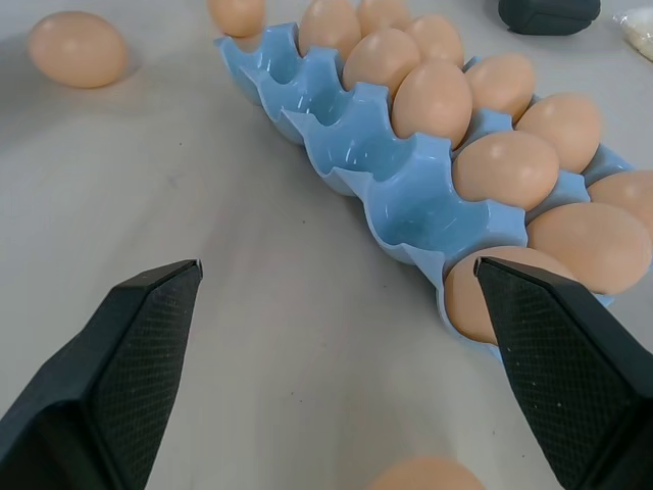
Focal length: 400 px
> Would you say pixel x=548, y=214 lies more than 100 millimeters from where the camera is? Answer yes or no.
yes
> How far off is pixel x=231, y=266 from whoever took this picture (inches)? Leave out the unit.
7.0
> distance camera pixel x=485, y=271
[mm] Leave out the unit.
100
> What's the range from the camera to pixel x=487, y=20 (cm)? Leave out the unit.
37.9
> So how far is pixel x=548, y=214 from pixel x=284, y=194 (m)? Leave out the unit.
0.123
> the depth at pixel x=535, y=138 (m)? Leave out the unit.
0.186
